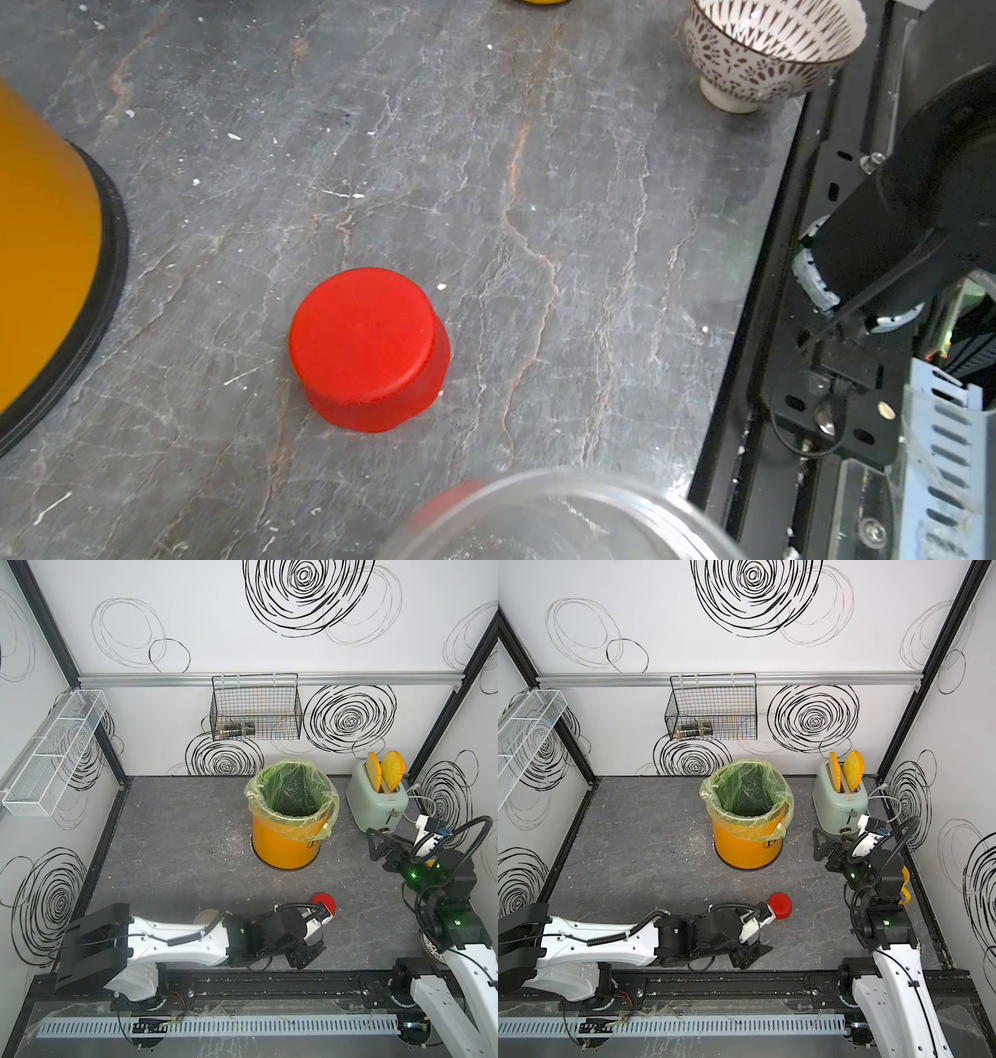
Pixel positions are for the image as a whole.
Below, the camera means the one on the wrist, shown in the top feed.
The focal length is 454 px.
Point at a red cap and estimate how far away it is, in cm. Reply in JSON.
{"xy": [370, 347], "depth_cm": 20.1}
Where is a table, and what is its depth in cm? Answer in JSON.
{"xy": [513, 178], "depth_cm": 28.7}
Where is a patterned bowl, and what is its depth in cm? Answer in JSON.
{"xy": [768, 67], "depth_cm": 26.5}
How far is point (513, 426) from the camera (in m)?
0.223
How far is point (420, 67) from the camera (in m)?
0.321
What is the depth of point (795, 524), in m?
0.218
